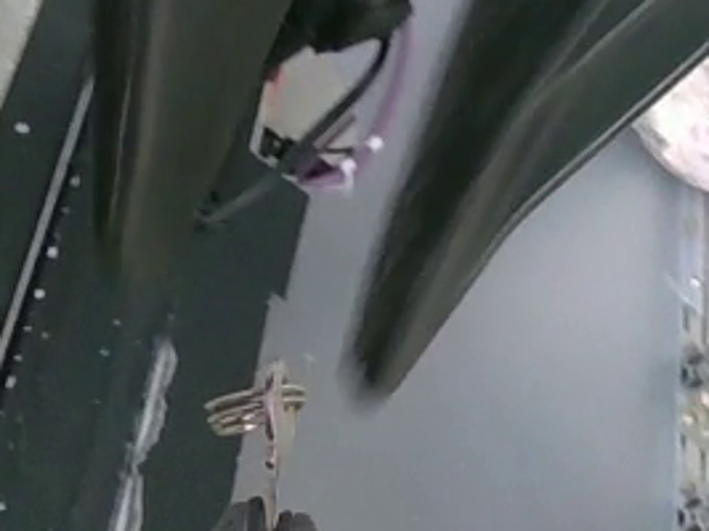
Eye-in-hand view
nearer item, the spot at pixel (6, 213) vs the spot at pixel (322, 391):
the spot at pixel (6, 213)
nearer item, the spot at pixel (54, 500) vs the spot at pixel (338, 155):
the spot at pixel (54, 500)
nearer item, the spot at pixel (635, 404) vs the spot at pixel (46, 373):
the spot at pixel (46, 373)
